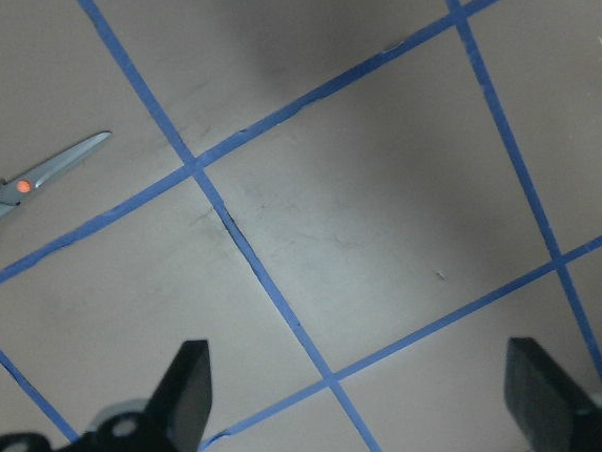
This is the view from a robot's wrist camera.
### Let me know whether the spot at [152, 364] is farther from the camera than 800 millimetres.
No.

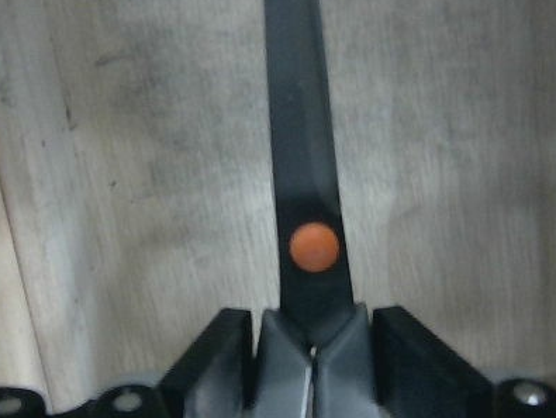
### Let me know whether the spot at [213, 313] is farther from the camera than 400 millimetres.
No.

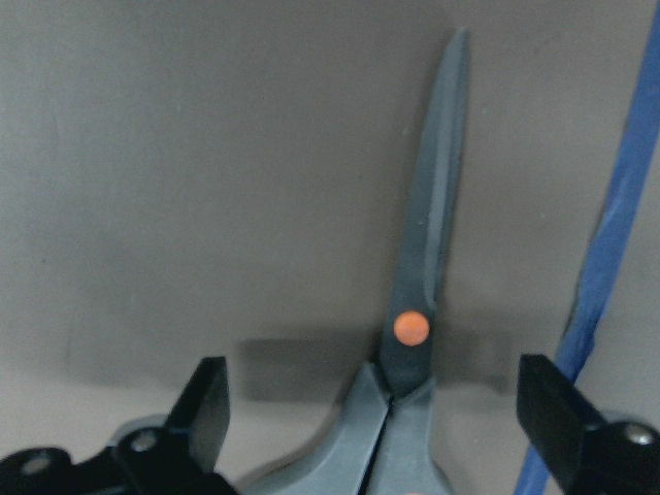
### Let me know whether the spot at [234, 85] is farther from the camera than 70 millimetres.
Yes.

